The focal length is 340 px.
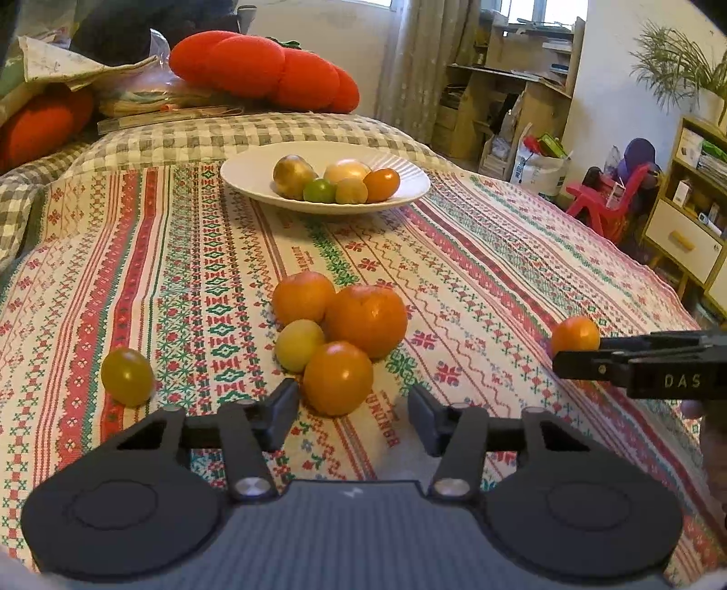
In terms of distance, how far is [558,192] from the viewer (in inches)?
57.98

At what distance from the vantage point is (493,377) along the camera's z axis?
17.6cm

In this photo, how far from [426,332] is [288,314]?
0.082m

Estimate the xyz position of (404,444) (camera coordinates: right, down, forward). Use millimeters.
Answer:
(23, 60, 140)

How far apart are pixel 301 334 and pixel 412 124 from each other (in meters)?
2.197

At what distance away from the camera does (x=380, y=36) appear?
1.615 metres

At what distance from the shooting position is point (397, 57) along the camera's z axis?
5.358ft

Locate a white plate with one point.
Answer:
[255,182]

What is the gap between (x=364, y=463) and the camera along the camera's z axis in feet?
0.432

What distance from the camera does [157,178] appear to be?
0.300 meters

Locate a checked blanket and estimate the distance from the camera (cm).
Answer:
(182, 141), 31.2 cm

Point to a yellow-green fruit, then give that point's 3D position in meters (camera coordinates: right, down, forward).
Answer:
[127,376], at (-0.103, 0.030, 0.127)

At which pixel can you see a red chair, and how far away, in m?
(625, 194), 0.906 m

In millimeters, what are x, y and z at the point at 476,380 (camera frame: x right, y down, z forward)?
(67, 38, 173)

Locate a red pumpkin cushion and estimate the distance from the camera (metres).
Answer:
[264,68], 0.374 metres

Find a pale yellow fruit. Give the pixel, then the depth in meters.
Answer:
[300, 345], 0.158 meters

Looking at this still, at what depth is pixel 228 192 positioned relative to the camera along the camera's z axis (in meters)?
0.323

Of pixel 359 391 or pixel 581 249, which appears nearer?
pixel 359 391

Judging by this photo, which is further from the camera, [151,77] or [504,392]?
[151,77]

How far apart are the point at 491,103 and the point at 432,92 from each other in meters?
0.409

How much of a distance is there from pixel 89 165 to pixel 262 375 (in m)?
0.325

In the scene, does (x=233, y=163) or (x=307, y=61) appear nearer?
(x=233, y=163)

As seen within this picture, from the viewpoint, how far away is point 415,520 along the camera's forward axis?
0.051m
